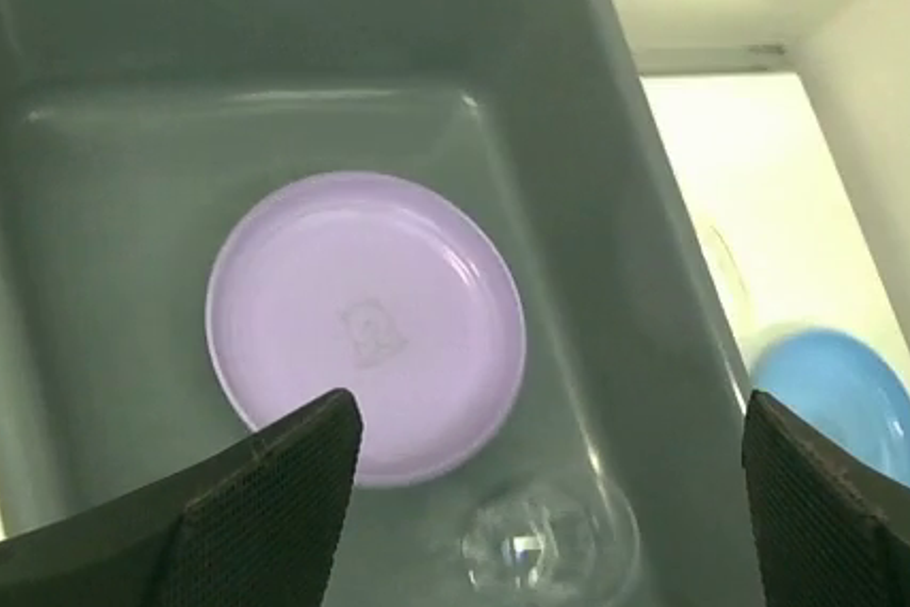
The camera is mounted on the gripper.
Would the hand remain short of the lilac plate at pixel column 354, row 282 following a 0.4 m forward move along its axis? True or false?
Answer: false
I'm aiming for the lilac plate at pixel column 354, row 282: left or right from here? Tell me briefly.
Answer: Left, I think.
